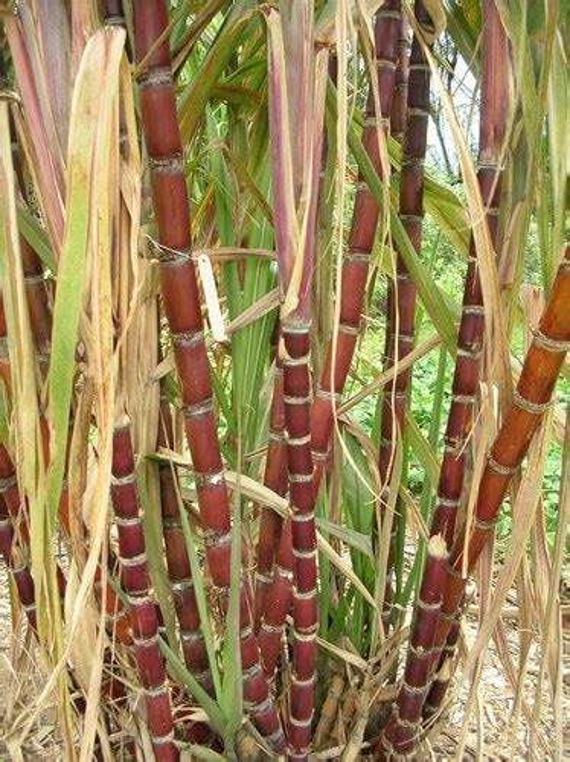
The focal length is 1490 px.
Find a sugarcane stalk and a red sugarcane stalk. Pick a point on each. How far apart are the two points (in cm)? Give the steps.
Sugarcane stalk: at (179, 561), depth ≈ 201.9 cm
Red sugarcane stalk: at (476, 299), depth ≈ 189.3 cm
Offset in the image plane ≈ 52.1 cm
Depth offset = 201.9 - 189.3 = 12.6 cm
Straight-line distance = √(offset in the image plane² + depth offset²) = √(52.1² + 12.6²) = 53.6 cm
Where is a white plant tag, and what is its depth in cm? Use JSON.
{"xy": [211, 297], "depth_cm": 166.5}
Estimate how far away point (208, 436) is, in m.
1.798
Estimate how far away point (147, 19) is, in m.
1.622
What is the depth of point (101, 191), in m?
1.522
